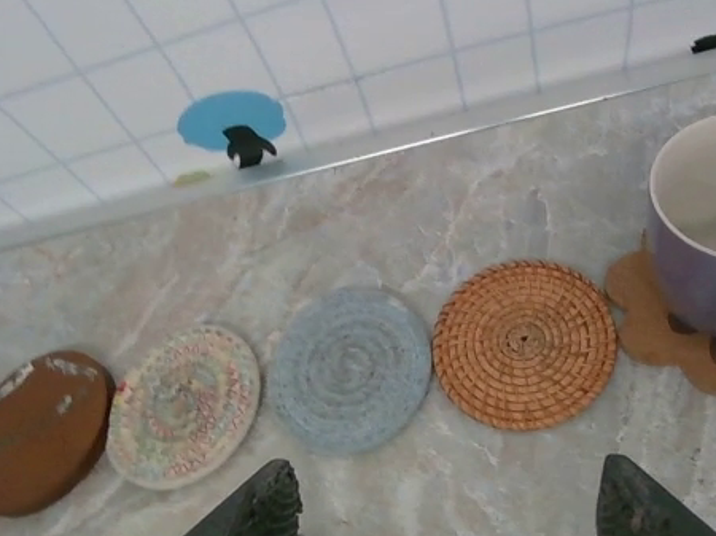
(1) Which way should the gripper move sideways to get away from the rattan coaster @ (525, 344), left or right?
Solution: left
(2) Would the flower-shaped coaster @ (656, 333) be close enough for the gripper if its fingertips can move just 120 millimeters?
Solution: no
